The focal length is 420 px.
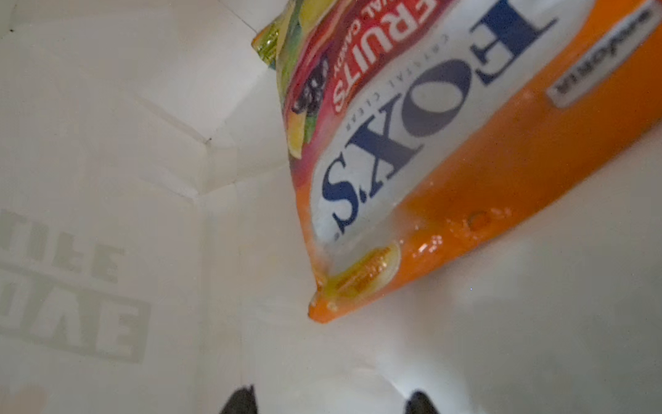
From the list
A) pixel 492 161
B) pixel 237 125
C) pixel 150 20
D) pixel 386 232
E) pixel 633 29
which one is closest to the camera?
pixel 633 29

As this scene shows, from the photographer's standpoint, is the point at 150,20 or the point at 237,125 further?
the point at 237,125

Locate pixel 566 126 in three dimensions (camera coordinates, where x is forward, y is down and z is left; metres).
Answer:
(0.092, -0.017, -0.053)

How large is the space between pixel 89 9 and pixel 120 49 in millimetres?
20

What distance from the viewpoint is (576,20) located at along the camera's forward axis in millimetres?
82

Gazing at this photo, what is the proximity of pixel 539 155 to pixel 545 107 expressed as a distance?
0.012 metres

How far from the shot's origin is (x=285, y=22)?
17.5 centimetres

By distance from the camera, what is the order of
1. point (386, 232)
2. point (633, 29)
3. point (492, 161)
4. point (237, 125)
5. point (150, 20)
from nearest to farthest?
1. point (633, 29)
2. point (492, 161)
3. point (386, 232)
4. point (150, 20)
5. point (237, 125)

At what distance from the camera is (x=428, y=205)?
4.48 inches

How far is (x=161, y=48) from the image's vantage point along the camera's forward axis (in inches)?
7.86

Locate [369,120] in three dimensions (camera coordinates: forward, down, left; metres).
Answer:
(0.122, -0.025, -0.011)

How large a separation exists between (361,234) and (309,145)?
3.8cm

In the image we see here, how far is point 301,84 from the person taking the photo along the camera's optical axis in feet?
0.498

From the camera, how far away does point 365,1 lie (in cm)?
12.5

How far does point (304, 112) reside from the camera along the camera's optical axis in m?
0.150

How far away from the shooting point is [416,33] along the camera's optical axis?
0.370ft

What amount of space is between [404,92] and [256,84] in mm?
127

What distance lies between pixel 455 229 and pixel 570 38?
0.051 metres

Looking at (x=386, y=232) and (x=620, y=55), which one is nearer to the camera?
(x=620, y=55)

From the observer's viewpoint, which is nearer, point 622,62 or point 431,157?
point 622,62

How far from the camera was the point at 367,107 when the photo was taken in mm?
123

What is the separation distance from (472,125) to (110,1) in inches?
6.67

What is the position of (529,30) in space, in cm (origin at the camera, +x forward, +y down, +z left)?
(9.0, -3.7, -4.4)
